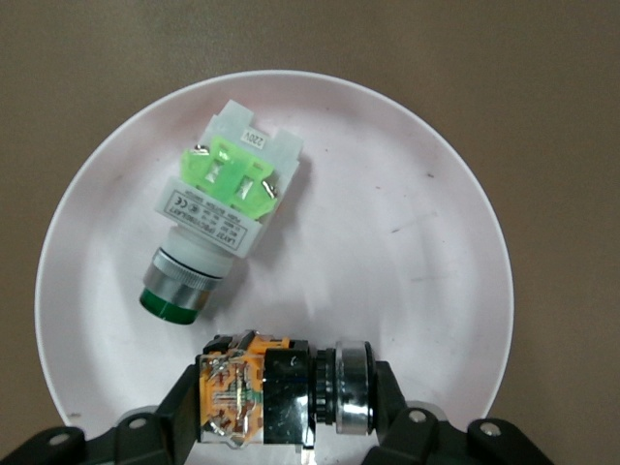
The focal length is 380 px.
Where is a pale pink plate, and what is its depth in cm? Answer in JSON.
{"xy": [417, 203], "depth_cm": 16.1}
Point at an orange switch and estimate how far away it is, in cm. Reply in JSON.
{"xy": [254, 390], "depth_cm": 13.4}
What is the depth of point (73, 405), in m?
0.15
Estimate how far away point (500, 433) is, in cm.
10.0
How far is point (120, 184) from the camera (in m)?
0.15
